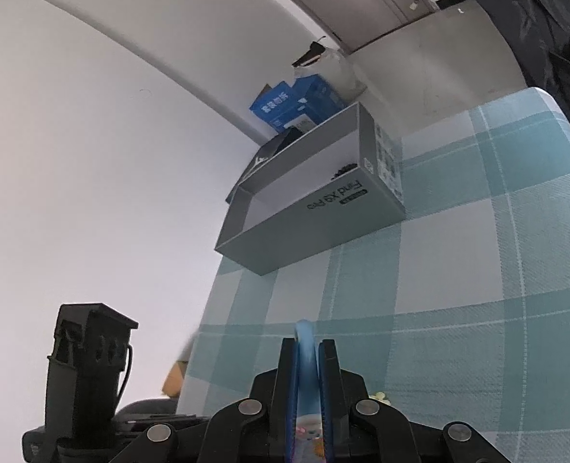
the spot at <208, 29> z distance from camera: 53 in
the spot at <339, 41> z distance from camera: 81 in
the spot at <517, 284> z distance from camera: 5 in
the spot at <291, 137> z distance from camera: 45 in
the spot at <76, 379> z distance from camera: 5 in
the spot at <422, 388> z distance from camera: 5 in
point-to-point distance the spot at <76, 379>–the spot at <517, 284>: 10 in
